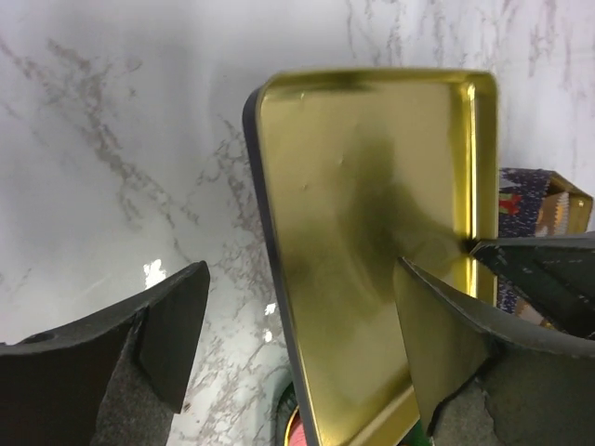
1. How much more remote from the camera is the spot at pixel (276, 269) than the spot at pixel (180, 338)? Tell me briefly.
That's about 2.4 centimeters.
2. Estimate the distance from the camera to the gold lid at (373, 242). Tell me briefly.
About 18.3 centimeters from the camera.
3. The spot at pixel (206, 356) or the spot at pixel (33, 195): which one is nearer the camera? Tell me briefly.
Looks like the spot at pixel (33, 195).
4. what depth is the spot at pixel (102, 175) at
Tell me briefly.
Close to 15.5 centimeters.
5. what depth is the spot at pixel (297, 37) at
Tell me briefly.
20.1 centimeters from the camera.
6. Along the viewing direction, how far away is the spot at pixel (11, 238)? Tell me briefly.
The camera is 14.0 centimeters from the spot at pixel (11, 238).
